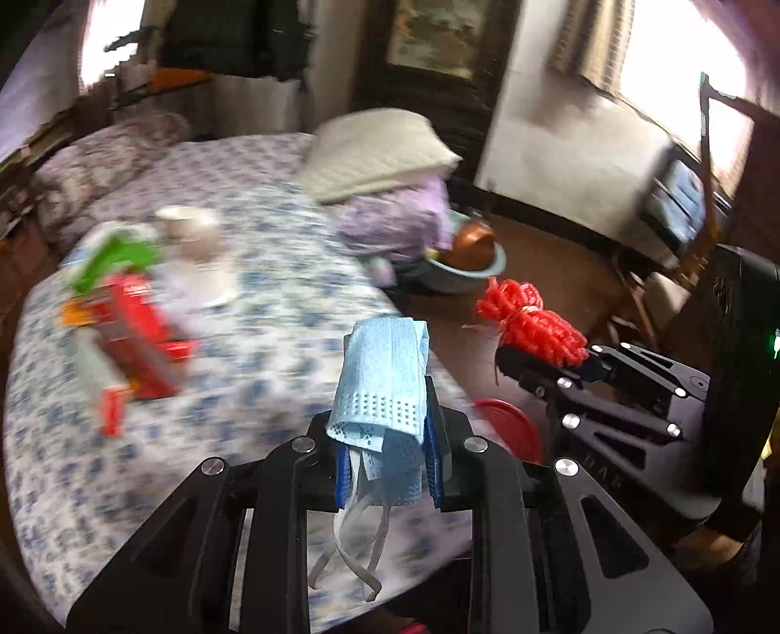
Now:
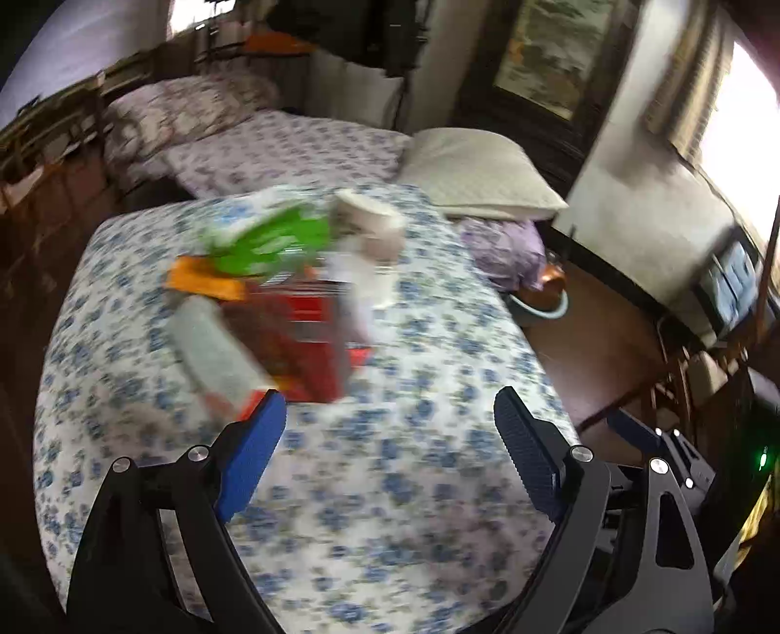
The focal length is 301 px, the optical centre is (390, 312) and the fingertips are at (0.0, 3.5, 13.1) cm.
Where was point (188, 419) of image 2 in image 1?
[91, 428]
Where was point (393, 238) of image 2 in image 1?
[203, 236]
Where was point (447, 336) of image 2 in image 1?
[287, 314]
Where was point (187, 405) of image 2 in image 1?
[91, 417]
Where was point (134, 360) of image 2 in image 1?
[58, 392]
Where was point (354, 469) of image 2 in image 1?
[198, 452]
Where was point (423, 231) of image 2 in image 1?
[280, 220]
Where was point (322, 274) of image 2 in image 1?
[145, 285]
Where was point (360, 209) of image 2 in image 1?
[170, 220]
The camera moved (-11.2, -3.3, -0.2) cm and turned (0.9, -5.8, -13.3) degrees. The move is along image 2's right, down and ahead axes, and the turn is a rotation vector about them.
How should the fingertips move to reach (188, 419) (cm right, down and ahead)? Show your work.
In image 1: (91, 428)
Lens distortion: too large to triangulate
Depth by eye ≈ 16.4 cm
Right of the camera ≈ -13.9 cm
Down from the camera ≈ 7.4 cm
Offset = (right, down, depth) − fingertips = (-13.9, 7.4, 16.4) − (0.0, 3.5, 13.1) = (-13.9, 3.9, 3.3) cm
If I closed now, would that point be between the fingertips? no
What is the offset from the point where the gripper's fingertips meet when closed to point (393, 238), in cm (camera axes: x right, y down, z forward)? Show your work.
In image 1: (203, 236)
Lens distortion: too large to triangulate
Depth by eye ≈ 22.0 cm
Right of the camera = (x − centre x) × depth / focal length = (393 − 390) × 22.0 / 301 = 0.2 cm
Down from the camera = (y − centre y) × depth / focal length = (238 − 312) × 22.0 / 301 = -5.4 cm
Offset = (right, down, depth) − fingertips = (0.2, -5.4, 22.0) − (0.0, 3.5, 13.1) = (0.2, -8.9, 8.9) cm
If I closed now, would that point be between the fingertips? no
